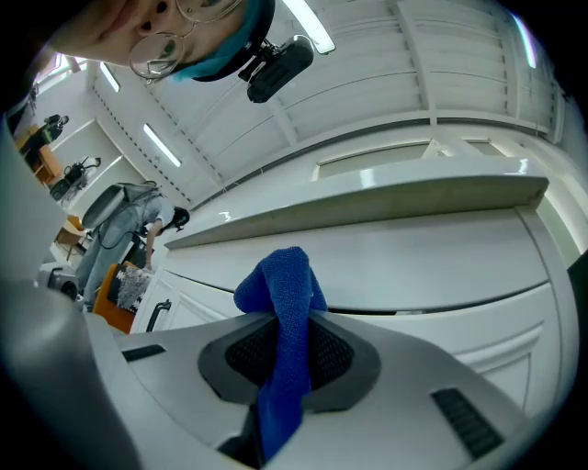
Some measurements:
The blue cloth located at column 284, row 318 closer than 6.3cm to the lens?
no

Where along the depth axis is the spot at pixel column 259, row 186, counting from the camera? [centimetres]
Maybe 189.6cm.

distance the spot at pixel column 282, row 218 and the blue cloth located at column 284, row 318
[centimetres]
It's about 12.2cm.

